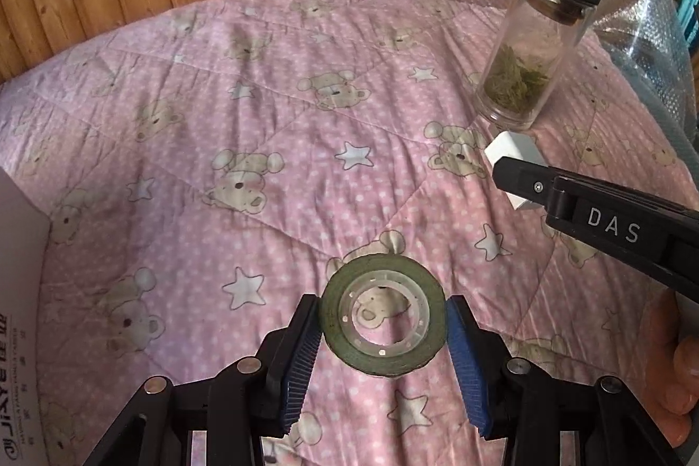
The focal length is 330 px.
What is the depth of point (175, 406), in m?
0.061
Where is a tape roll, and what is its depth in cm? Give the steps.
Pixel: (395, 272)
Endpoints: (383, 253), (383, 376)
Size in pixels = 376 − 253 = 123 px
Actual size ≈ 4.6 cm
Depth = focal length × actual size / size in pixels = 330 × 4.6 / 123 = 12.3 cm
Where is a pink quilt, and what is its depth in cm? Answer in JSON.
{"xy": [216, 153], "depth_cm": 23.6}
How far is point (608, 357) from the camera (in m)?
0.193
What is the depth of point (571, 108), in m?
0.338
